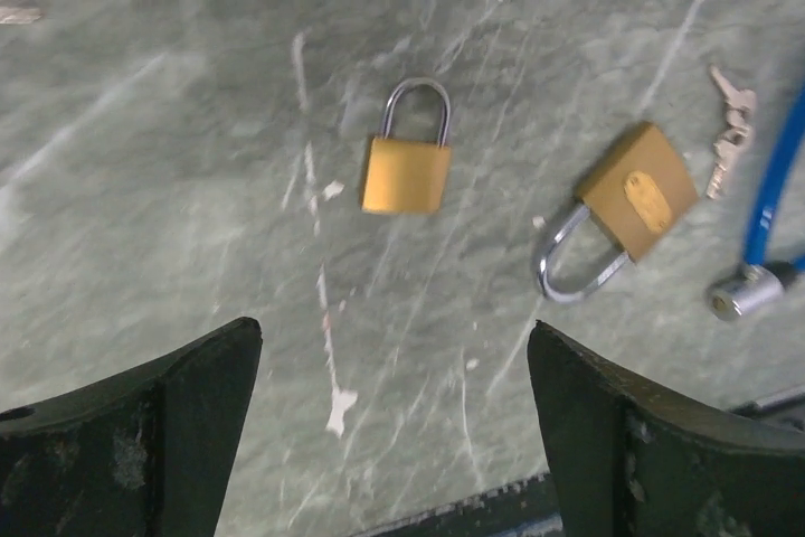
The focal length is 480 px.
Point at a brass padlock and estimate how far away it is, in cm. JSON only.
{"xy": [408, 165], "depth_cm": 20.5}
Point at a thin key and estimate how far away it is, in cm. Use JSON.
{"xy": [740, 97], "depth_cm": 26.1}
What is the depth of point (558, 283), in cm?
28.7
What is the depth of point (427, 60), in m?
0.198
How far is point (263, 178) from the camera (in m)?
0.199
